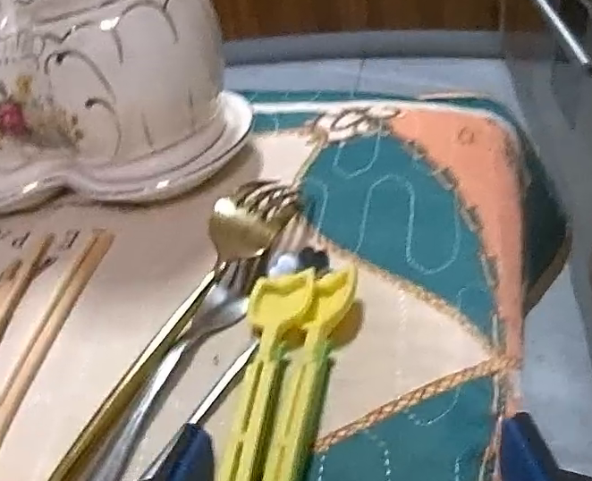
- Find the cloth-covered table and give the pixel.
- (431, 257)
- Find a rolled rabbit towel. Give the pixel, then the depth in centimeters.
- Not found
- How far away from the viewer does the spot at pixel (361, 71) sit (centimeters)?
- Approximately 159.8cm
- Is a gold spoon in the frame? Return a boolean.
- True
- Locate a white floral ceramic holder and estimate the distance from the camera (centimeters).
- (73, 78), 20.4cm
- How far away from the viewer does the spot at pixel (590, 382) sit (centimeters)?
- Approximately 69.3cm
